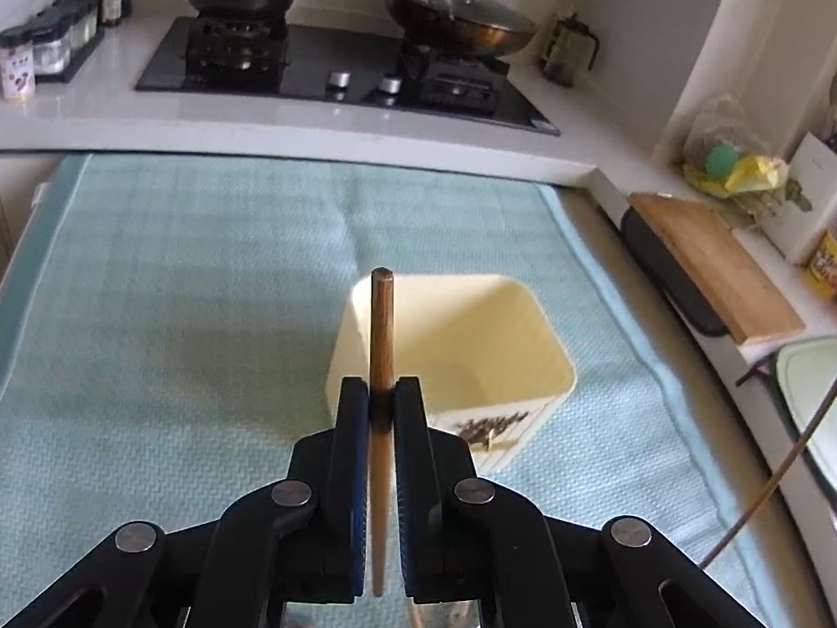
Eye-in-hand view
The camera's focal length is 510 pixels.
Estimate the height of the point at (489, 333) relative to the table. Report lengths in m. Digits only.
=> 0.077
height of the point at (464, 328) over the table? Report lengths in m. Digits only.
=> 0.075
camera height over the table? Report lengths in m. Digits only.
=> 0.390
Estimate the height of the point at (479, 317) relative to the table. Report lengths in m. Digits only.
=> 0.088
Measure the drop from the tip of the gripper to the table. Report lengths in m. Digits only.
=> 0.280
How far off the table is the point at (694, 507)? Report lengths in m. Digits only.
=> 0.000
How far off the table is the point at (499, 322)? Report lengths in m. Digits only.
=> 0.091
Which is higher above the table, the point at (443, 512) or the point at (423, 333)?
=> point at (443, 512)
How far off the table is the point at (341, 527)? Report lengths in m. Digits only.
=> 0.310
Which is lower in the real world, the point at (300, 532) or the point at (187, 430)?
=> point at (187, 430)
